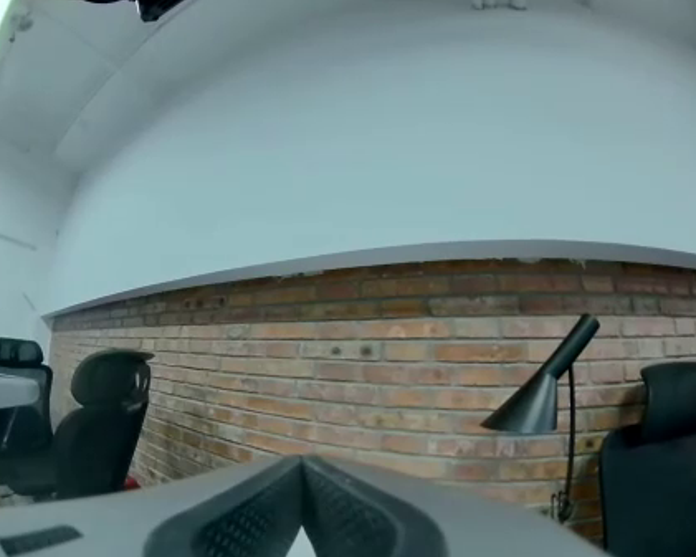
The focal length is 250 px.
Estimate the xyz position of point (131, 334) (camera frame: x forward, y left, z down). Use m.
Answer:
(0.939, 1.070, 0.234)

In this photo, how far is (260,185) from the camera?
30.75 inches

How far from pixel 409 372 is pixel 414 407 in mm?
88

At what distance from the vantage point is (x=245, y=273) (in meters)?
0.731

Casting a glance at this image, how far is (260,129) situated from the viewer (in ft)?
2.938

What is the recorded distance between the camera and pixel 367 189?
0.662 meters

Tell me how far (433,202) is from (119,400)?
96.3cm

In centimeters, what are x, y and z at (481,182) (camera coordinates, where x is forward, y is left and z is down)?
(59.2, -32.2, -23.6)

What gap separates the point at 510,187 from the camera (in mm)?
571

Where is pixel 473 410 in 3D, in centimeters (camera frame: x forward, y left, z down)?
(53.8, -31.8, 30.2)

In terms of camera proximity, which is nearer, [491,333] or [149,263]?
[491,333]

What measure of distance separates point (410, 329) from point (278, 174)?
611mm

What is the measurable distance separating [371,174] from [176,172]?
94.0 centimetres

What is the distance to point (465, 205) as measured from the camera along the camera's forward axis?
0.581 meters

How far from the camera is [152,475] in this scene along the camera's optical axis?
0.639 m

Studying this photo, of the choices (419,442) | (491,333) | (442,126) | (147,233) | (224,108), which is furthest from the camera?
(224,108)

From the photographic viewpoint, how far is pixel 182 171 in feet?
3.244

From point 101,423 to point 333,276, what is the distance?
76.1cm

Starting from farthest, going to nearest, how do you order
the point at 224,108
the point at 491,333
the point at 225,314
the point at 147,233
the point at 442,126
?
the point at 224,108 > the point at 147,233 > the point at 225,314 > the point at 442,126 > the point at 491,333

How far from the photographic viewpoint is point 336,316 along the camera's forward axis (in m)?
0.704

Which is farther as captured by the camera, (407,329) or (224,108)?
(224,108)

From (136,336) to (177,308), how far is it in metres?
0.340

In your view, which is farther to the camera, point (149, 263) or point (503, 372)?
point (149, 263)
